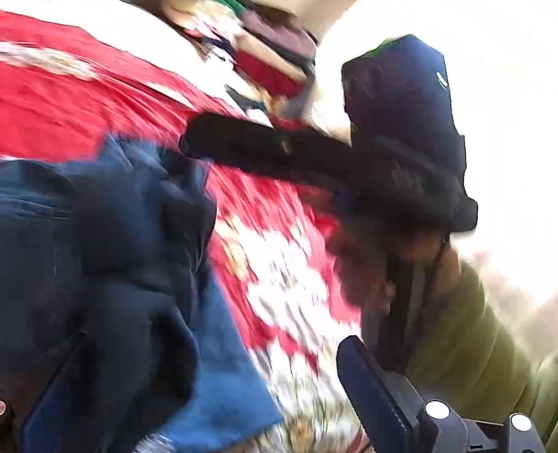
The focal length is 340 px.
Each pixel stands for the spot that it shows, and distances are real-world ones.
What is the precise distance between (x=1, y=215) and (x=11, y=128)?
6.25 inches

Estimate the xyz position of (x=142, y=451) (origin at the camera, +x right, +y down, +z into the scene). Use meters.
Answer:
(-0.061, 0.108, 0.125)

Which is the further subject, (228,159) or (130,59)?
(130,59)

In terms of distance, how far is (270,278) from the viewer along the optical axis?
0.37 m

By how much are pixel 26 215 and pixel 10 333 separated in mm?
59

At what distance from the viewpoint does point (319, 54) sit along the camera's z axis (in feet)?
6.61

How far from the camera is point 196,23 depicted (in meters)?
1.50

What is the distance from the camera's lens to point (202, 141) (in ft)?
0.41

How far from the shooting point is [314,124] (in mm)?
1942

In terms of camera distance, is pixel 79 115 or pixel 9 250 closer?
pixel 9 250

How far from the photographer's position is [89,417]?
8.6 cm

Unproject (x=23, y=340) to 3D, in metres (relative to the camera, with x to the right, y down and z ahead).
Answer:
(-0.107, 0.048, 0.107)

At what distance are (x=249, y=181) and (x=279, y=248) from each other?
0.15 meters

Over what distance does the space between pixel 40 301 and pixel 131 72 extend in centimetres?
56.8

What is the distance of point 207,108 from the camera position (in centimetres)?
66.6

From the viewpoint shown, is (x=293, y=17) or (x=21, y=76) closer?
(x=21, y=76)

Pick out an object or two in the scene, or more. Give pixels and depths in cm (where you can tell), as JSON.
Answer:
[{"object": "denim pants", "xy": [88, 273]}, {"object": "stacked clothes", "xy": [248, 31], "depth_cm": 170.3}]

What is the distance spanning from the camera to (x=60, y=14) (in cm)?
62.6
